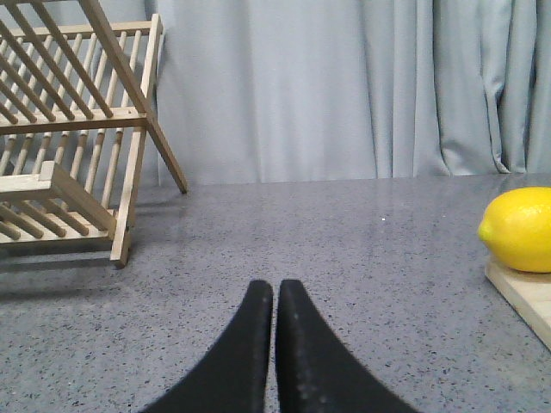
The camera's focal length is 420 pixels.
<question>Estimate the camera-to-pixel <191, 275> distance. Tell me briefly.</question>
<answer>404 mm from the camera.</answer>
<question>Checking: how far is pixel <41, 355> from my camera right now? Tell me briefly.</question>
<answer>That's 302 mm.</answer>
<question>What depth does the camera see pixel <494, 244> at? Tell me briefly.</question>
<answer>It's roughly 321 mm from the lens.</answer>
